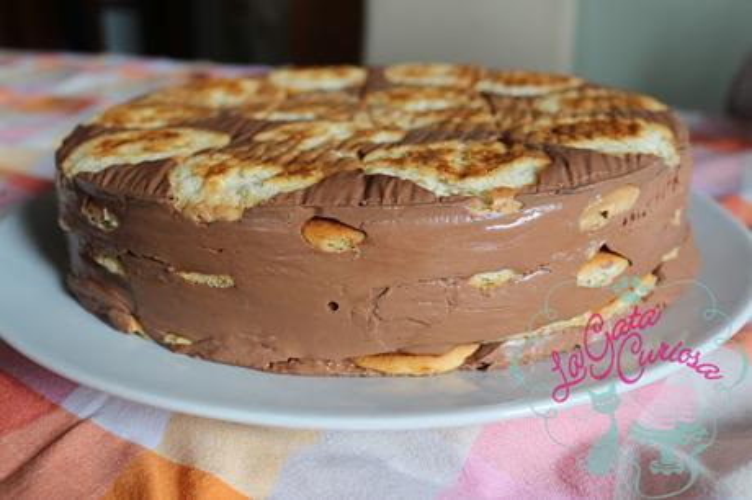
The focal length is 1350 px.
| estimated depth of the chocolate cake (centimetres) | 48.9 |
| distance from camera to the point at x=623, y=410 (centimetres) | 49.0 |
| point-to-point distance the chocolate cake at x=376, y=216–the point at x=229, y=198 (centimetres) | 5.8 |
